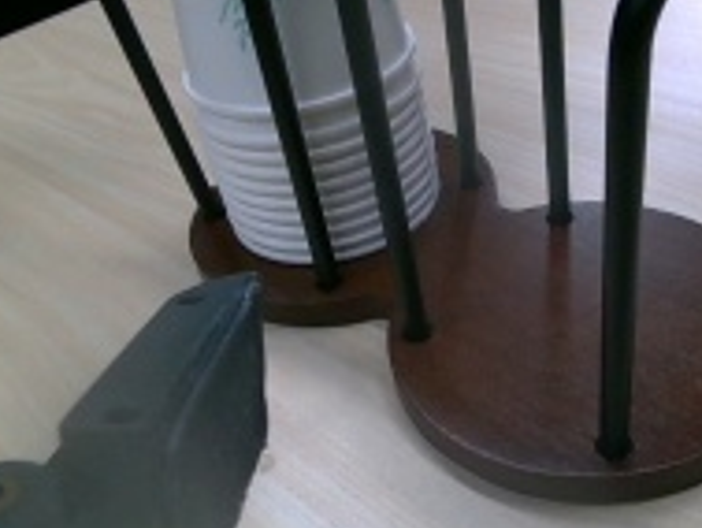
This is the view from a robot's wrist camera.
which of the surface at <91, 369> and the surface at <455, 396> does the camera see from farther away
The surface at <91, 369>.
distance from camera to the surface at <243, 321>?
3.7 inches.
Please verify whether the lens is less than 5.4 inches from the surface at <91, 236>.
No.
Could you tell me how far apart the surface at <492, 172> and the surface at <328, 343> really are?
3.4 inches.
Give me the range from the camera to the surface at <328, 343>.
9.5 inches.
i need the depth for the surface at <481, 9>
16.7 inches.
